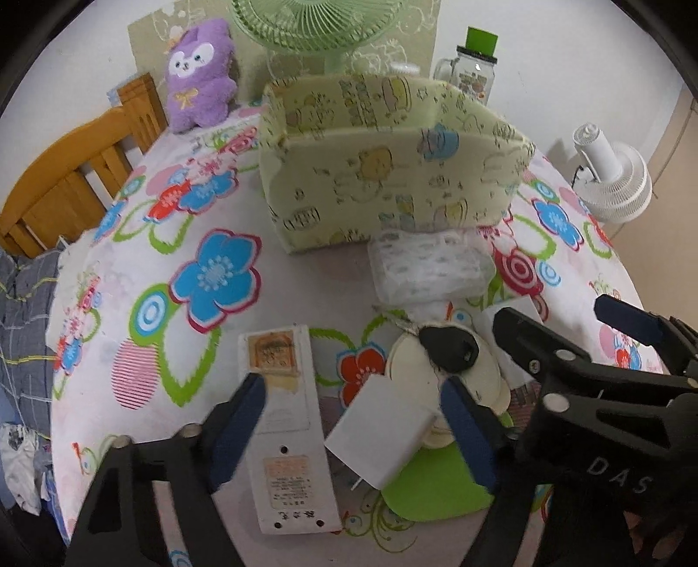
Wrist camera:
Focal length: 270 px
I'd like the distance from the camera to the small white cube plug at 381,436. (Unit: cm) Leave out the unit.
11.3
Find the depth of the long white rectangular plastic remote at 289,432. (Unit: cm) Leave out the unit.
12.7
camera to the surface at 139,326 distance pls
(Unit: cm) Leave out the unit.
17.0
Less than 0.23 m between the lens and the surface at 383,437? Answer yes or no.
Yes.
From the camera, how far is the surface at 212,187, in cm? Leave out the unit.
24.7
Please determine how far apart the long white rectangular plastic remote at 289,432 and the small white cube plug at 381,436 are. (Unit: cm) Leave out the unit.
4.8
